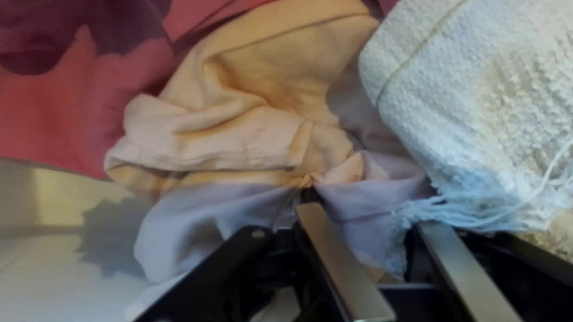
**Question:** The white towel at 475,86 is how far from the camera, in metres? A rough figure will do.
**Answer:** 0.11

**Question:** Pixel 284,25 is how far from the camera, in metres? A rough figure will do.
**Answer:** 0.13

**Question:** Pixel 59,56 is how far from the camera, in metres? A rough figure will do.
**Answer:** 0.18

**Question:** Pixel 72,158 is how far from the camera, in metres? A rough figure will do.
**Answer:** 0.19

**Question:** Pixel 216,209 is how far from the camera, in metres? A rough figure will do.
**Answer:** 0.14

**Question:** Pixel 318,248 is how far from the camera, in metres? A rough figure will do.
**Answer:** 0.10

